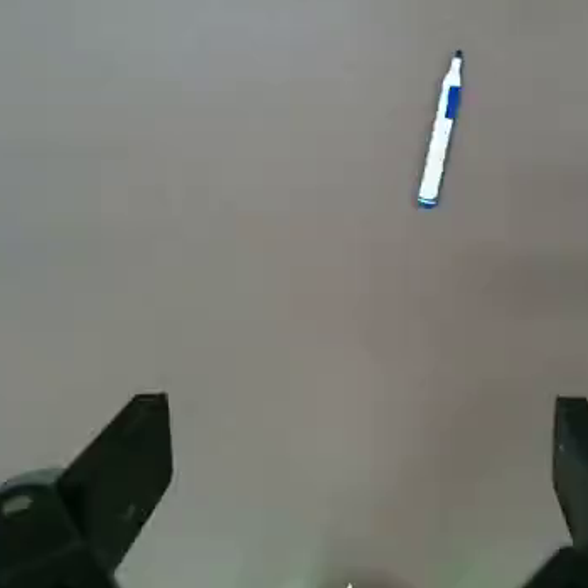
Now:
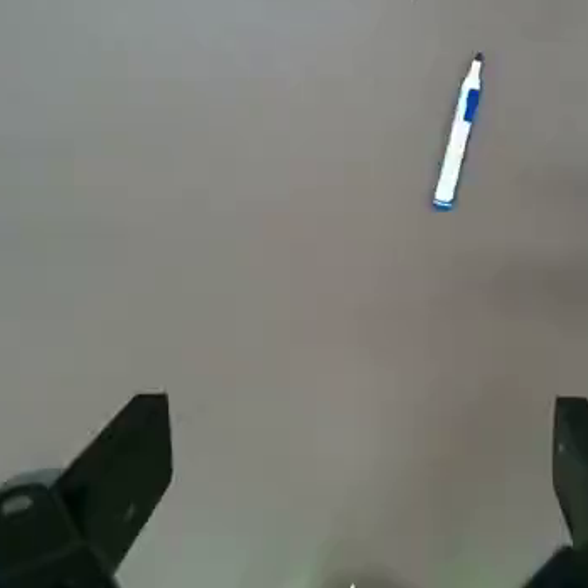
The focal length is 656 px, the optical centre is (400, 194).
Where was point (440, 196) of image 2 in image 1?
[424, 193]
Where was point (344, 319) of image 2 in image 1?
[332, 319]
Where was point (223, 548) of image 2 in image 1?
[218, 551]
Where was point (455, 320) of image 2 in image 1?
[443, 319]
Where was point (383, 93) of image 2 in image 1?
[364, 93]
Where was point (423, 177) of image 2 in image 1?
[407, 176]
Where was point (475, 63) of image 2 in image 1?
[455, 60]
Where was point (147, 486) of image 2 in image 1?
on the gripper
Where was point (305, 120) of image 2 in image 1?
[288, 122]
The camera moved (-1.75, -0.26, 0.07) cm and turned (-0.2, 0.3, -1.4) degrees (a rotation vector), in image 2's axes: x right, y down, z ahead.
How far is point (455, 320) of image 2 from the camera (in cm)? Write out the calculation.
Match in image 1: (443, 319)
Lens distortion: small
Corrected for the turn = (443, 319) rotated by (0.2, -0.3, 1.4) degrees = (436, 318)
Shift in x = 436 - 455 = -19 px
Pixels from centre = 436 - 400 = 36 px
Depth = (focal length * move right - pixels from centre * move ahead) / shift = (656 * (-1.75) - 36 * 0.07) / (-19) = (-1148 - 2.52) / (-19) = -1150.52 / (-19) = 60.6 cm
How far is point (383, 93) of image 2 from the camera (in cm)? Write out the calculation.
Match in image 1: (364, 93)
Lens distortion: small
Corrected for the turn = (364, 93) rotated by (0.2, -0.3, 1.4) degrees = (363, 90)
Shift in x = 363 - 383 = -20 px
Pixels from centre = 363 - 400 = -37 px
Depth = (focal length * move right - pixels from centre * move ahead) / shift = (656 * (-1.75) - (-37) * 0.07) / (-20) = (-1148 - (-2.59)) / (-20) = -1145.41 / (-20) = 57.3 cm
